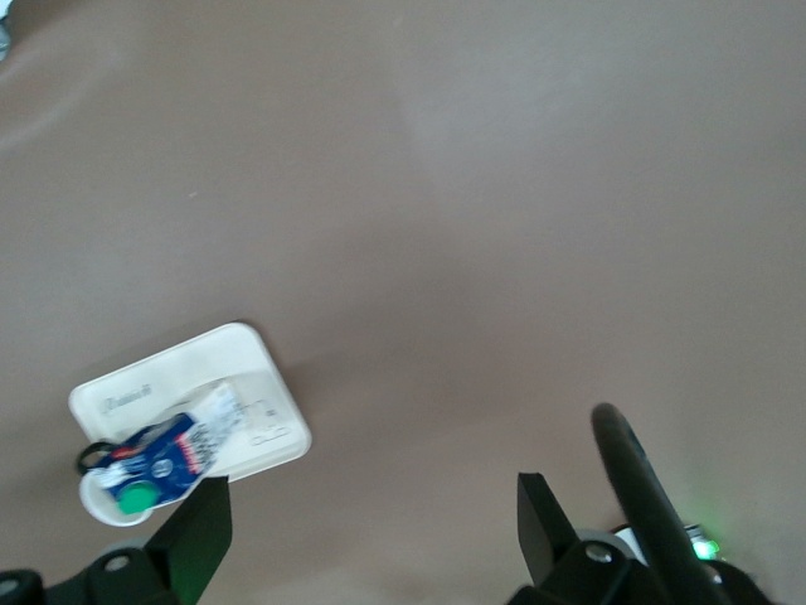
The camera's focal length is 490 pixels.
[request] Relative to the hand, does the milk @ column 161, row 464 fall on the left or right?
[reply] Left.
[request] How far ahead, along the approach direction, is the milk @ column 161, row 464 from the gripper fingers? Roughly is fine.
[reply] 0.34 m.
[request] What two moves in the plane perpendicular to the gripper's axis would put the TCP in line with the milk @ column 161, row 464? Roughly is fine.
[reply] Left: 0.25 m, down: 0.15 m.
